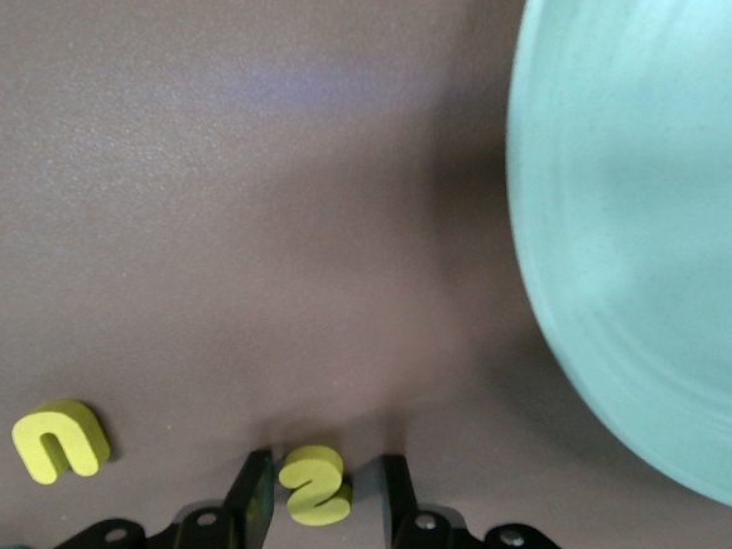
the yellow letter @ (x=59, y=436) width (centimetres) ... 2.5
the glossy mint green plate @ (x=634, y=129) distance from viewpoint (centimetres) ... 11.7
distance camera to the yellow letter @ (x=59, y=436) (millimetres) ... 148
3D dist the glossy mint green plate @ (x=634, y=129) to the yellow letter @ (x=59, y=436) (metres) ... 0.181
